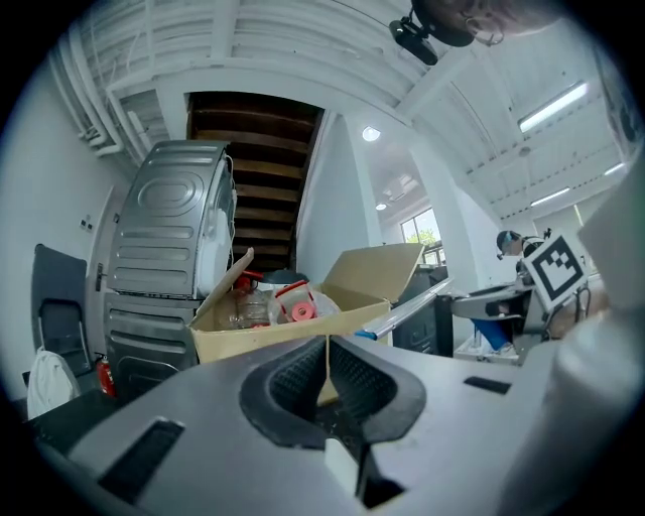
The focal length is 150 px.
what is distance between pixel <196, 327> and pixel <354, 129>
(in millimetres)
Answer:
1535 mm or so.
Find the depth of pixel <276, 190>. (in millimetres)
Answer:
Maybe 1633 mm.
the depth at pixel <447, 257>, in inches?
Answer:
It's 42.1 in away.
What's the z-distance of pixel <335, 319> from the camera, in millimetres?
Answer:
352 mm.
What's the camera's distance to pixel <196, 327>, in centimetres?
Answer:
It's about 28.2 cm away.
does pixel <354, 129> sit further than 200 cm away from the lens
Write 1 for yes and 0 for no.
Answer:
0
